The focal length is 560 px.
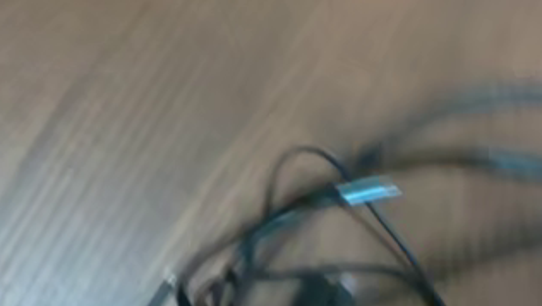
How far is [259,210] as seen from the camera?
0.385m

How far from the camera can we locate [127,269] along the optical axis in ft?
1.120

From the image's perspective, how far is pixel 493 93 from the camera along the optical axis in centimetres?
49.6

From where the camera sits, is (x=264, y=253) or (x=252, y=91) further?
(x=252, y=91)

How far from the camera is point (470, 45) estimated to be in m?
0.516

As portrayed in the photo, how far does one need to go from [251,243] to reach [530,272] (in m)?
0.210

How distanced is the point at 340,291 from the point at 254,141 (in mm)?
120

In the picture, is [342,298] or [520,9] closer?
[342,298]

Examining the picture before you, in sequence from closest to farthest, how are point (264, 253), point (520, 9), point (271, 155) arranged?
1. point (264, 253)
2. point (271, 155)
3. point (520, 9)

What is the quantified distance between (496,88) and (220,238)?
0.938 ft

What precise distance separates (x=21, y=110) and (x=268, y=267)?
0.652ft

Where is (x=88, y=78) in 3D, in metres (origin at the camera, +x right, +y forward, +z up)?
(-0.133, 0.394, 0.054)

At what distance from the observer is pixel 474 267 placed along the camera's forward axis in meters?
0.413

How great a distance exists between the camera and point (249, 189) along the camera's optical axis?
390 mm

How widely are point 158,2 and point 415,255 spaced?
0.275m

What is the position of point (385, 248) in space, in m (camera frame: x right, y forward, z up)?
(0.078, 0.399, -0.066)

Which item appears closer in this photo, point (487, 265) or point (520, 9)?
point (487, 265)

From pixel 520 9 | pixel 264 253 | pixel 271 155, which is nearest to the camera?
pixel 264 253

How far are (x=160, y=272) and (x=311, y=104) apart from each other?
17.7cm

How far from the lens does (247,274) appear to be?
363 millimetres

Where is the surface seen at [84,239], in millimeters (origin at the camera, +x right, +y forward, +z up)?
(-117, 342, -55)

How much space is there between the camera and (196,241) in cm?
36.2

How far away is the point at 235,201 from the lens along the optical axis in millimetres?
383
